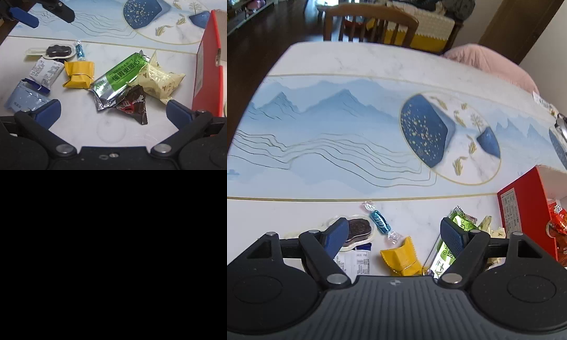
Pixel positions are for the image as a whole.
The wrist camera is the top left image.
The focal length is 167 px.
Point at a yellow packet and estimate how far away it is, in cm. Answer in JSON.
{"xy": [79, 77], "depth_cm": 27.4}
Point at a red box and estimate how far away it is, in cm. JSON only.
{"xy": [207, 66], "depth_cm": 21.2}
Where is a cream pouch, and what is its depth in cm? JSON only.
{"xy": [160, 82], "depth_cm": 22.7}
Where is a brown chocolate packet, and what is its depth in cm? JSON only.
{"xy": [136, 106], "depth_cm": 22.7}
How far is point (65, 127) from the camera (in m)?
0.240
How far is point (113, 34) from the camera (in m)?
0.365
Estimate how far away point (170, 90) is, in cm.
23.3
